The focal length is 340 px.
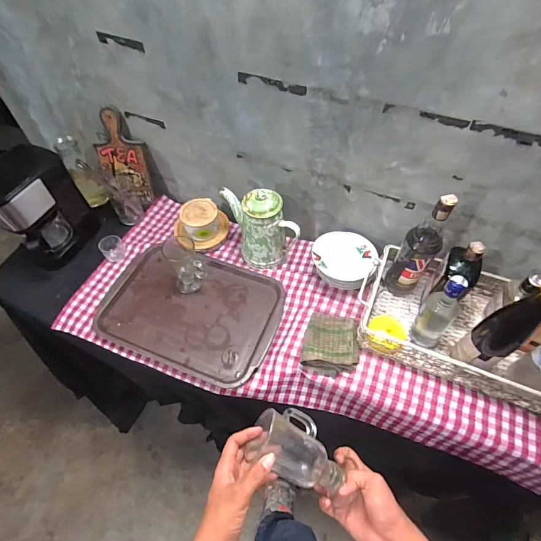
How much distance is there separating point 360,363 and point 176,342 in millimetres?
433

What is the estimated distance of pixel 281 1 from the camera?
22.38 inches

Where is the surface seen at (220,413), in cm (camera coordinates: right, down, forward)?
(-19.5, 55.7, 133.4)

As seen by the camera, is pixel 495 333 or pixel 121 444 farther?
pixel 121 444

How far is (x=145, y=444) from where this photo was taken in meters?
1.349

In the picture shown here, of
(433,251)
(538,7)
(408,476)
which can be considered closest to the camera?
(538,7)

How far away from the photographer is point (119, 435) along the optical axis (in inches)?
55.02

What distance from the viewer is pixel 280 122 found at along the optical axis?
74.9 centimetres

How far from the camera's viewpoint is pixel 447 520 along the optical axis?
46.44 inches

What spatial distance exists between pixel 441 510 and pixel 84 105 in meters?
1.768

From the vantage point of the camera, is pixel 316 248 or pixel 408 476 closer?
pixel 316 248

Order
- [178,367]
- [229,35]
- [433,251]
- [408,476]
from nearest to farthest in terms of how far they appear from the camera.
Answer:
[229,35], [433,251], [178,367], [408,476]

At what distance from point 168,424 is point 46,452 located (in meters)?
0.467

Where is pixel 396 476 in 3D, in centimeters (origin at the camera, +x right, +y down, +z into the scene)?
(47.8, 78.3, 129.7)

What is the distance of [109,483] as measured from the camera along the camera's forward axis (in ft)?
4.267

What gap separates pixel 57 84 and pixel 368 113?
0.906 metres

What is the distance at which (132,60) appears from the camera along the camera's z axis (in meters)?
0.794

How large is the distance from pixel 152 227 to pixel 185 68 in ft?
1.567

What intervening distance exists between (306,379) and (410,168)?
0.506 metres

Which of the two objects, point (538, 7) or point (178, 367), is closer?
point (538, 7)

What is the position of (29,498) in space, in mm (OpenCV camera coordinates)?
(-881, 834, 1250)

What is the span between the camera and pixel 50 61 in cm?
92.7

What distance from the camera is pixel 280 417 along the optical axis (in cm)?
50.0
